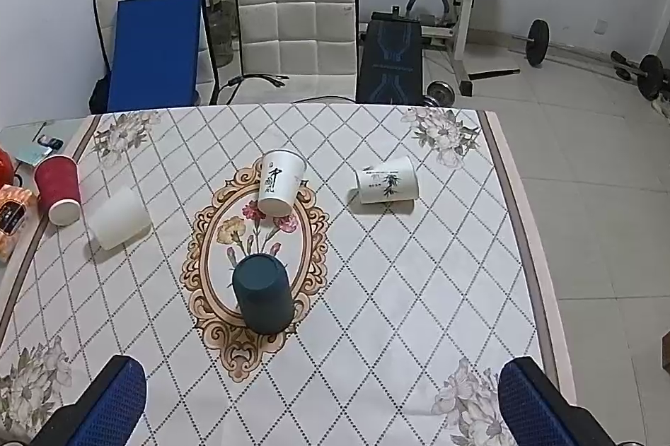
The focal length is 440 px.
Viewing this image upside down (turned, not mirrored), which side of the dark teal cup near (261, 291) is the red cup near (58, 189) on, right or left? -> right
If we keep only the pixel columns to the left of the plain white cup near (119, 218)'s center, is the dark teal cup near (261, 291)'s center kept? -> no
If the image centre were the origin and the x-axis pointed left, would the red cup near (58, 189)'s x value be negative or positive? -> positive
